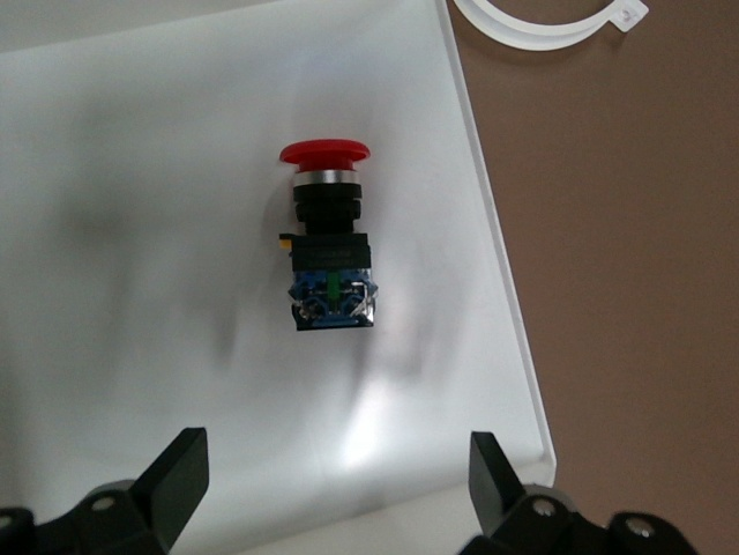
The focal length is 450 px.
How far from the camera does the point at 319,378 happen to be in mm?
214

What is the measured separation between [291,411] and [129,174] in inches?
5.30

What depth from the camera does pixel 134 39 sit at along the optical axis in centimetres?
20.7

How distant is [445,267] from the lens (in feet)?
0.713

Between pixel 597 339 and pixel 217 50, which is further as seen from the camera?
pixel 597 339

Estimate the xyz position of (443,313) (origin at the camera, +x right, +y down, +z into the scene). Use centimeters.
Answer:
(3.5, 1.7, 21.8)

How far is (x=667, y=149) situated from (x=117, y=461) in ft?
1.414

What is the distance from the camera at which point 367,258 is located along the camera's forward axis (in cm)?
18.8

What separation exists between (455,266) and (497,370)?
5.5 cm

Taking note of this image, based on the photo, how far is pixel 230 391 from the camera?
211 mm

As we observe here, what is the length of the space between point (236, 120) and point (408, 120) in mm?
82

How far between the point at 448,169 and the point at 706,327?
0.293 metres

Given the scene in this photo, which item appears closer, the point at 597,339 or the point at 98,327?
the point at 98,327

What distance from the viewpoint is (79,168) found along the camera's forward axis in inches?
8.08

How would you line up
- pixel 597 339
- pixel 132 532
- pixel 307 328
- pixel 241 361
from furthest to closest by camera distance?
pixel 597 339, pixel 241 361, pixel 307 328, pixel 132 532

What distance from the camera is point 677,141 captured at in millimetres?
356

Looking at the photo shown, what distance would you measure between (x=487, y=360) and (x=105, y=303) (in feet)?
0.603

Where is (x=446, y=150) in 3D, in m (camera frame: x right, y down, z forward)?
(0.036, -0.062, 0.216)

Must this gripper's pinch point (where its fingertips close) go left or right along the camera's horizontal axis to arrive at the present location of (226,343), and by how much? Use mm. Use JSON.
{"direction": "left", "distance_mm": 58}

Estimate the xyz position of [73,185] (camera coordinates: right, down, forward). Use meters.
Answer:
(-0.139, -0.043, 0.205)

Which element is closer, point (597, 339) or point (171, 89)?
point (171, 89)

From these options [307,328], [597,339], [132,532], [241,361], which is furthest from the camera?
[597,339]

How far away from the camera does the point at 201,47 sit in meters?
0.209

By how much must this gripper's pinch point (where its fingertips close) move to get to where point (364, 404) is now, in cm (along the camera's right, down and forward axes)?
(0.7, 0.0, 5.2)

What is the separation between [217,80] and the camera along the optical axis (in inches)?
8.24

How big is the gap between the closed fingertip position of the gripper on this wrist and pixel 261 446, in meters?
0.068

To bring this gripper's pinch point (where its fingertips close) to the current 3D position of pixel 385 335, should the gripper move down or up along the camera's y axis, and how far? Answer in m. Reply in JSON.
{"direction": "up", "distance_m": 0.033}
